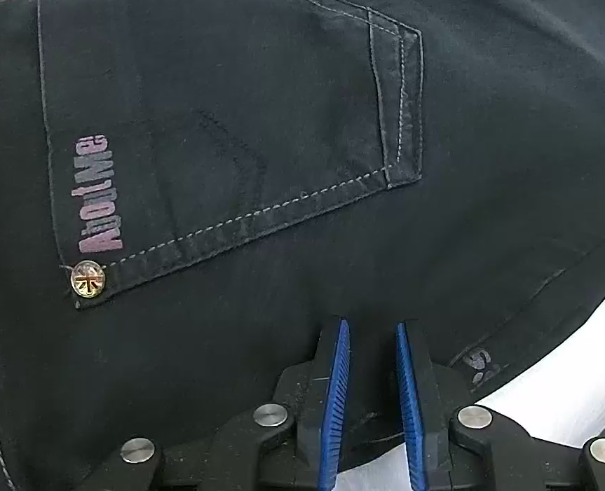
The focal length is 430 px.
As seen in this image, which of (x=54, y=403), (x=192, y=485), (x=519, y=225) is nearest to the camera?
(x=192, y=485)

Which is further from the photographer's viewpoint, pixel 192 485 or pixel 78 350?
pixel 78 350

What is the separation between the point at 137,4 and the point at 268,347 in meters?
0.109

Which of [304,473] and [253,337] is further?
[253,337]

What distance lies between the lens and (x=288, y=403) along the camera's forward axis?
0.085 m

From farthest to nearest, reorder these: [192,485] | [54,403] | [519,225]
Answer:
[519,225]
[54,403]
[192,485]

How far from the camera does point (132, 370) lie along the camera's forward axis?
0.107 metres

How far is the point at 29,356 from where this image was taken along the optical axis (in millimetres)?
100

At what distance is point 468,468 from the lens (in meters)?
0.066

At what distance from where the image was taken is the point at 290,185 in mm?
122

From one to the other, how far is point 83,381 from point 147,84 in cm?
8.3

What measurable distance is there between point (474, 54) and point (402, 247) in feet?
0.249

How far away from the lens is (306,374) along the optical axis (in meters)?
0.096

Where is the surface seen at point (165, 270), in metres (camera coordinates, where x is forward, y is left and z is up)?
(0.113, 0.036, -0.007)

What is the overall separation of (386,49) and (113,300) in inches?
4.35

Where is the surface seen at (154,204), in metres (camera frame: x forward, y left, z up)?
(0.114, 0.040, 0.011)

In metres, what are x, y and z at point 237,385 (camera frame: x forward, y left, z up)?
(0.113, 0.018, -0.037)

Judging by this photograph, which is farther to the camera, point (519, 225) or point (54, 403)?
point (519, 225)

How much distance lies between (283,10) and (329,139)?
0.045 metres

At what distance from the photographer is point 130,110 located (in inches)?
4.48

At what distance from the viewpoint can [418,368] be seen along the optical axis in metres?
0.091

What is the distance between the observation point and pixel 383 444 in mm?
115

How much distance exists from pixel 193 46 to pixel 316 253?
7.0cm
